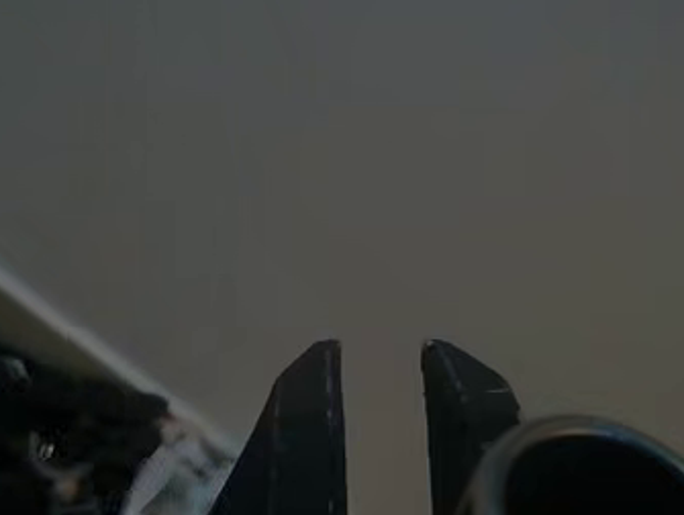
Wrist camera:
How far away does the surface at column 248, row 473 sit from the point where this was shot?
I'd estimate 9.3 cm.
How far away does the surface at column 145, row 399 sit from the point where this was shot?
I'd estimate 75.4 cm.
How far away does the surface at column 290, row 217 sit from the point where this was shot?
I'd estimate 59.1 cm.
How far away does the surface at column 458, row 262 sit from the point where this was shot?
I'd estimate 56.5 cm.
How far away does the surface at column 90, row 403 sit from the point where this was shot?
I'd estimate 74.0 cm.
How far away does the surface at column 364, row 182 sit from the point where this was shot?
I'd estimate 55.1 cm.
